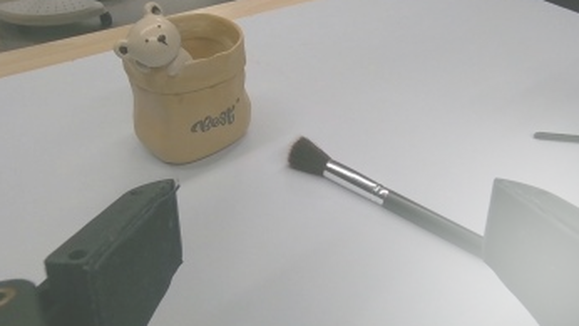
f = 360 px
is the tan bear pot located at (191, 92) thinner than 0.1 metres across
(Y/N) Y
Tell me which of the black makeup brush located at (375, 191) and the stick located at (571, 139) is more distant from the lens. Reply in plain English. Looks like the stick.
